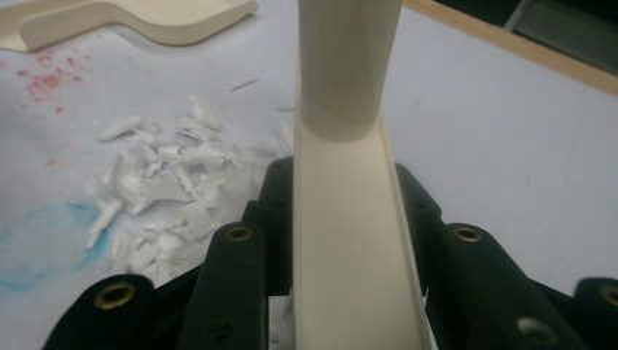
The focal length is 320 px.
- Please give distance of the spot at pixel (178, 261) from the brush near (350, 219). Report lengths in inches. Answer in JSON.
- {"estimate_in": 4.3}
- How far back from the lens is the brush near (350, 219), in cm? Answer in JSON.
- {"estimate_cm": 7.9}
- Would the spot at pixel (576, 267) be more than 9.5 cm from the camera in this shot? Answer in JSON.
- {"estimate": true}
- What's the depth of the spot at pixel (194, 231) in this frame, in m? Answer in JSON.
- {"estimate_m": 0.164}
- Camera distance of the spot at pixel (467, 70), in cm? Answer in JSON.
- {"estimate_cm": 29.7}
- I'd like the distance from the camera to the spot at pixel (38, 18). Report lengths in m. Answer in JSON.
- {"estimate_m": 0.227}
